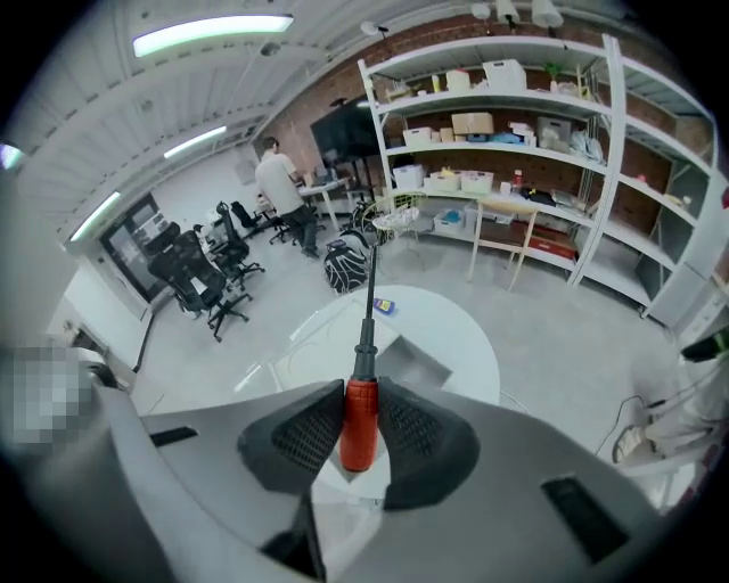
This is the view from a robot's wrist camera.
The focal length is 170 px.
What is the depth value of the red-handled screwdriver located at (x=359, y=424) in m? 0.1
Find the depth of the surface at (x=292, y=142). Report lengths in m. 2.5
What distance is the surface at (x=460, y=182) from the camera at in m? 1.2
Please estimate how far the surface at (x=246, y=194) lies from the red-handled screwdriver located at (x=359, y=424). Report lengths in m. 5.3
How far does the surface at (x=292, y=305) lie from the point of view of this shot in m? 1.6
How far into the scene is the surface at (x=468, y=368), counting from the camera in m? 0.3
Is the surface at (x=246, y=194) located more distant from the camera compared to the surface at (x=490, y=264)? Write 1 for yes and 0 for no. 1
